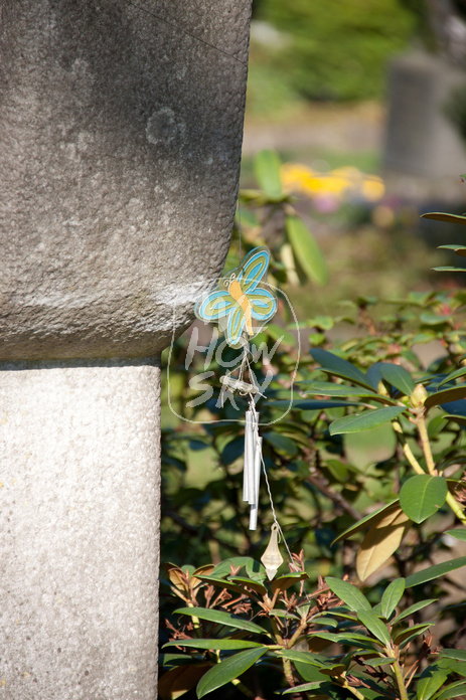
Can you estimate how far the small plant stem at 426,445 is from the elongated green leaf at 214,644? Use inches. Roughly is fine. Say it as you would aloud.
Thirteen inches
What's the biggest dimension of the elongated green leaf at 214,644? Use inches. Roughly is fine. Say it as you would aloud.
Four inches
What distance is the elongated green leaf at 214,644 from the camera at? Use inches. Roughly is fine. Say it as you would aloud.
Forty-two inches
